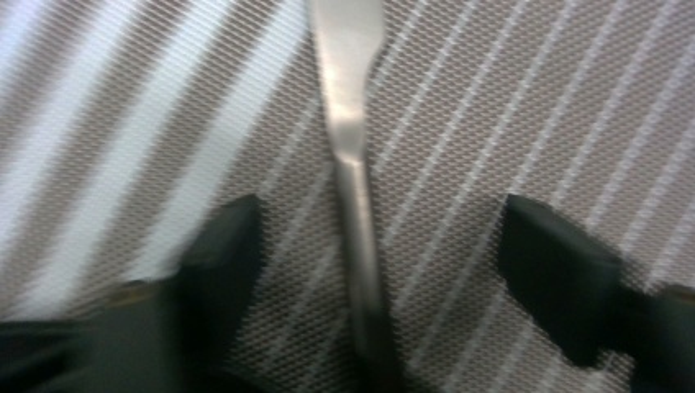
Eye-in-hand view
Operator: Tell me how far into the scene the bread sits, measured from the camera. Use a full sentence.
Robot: No bread in view, so I can't say.
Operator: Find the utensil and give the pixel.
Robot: x=353, y=164
